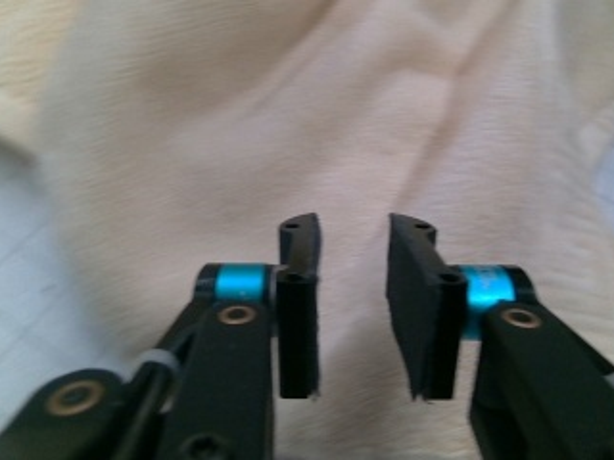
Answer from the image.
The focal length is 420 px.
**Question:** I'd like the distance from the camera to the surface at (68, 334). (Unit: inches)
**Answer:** 5.1 in

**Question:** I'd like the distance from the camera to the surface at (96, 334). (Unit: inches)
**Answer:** 5.1 in

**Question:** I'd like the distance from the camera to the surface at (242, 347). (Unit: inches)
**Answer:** 2.5 in

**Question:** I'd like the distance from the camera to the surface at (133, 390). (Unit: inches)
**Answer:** 2.3 in

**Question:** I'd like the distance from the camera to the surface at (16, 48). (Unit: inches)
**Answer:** 6.6 in

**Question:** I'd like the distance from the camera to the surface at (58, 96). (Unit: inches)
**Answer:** 5.9 in

